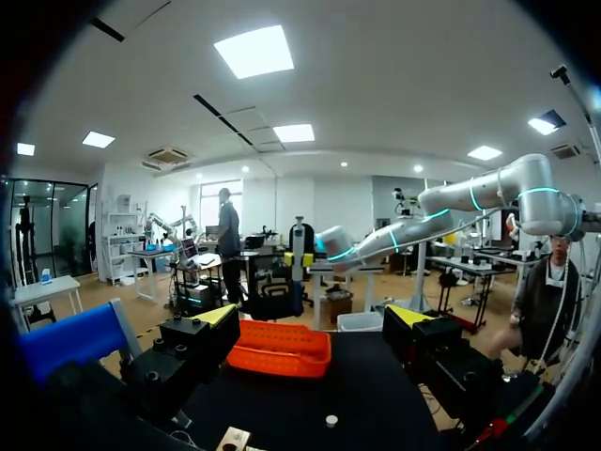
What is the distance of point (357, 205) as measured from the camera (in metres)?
5.13

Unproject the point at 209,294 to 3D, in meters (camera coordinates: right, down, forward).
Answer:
(-1.367, 0.814, 2.405)

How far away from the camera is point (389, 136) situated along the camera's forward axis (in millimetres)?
2898

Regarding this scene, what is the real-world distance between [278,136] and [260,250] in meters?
1.84

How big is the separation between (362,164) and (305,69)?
10.197 ft

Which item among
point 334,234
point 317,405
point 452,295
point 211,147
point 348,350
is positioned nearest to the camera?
point 317,405

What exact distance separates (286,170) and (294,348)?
4.66 metres

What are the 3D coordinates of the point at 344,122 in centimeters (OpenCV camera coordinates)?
(50.4, -164.8, 255.7)

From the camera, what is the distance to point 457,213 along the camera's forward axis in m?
4.75

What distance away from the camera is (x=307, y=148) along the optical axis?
362.0 cm

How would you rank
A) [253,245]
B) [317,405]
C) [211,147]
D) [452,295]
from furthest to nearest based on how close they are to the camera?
[211,147] → [452,295] → [253,245] → [317,405]

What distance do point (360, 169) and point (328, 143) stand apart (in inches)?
60.82

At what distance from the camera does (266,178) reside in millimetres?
5189

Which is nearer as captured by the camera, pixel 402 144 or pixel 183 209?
pixel 183 209

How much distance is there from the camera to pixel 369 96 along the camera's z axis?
1832 millimetres

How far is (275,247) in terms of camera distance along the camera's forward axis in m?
4.12

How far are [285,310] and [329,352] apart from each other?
1.12 metres

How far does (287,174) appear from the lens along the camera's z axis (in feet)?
16.72

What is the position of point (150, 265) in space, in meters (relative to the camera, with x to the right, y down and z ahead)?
(-2.405, 0.457, 2.286)

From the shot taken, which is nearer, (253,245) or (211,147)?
(253,245)

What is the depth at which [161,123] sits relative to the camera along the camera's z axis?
1.88 meters

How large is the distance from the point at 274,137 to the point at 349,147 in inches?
56.35

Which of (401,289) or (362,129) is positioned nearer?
(362,129)
